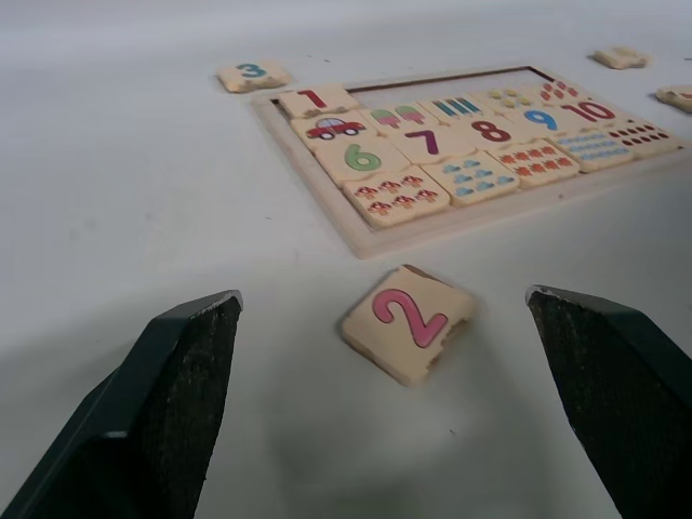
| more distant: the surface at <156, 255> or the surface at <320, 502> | The surface at <156, 255> |
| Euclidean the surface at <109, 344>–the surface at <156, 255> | 3.5 cm |
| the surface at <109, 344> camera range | 11.5 cm |
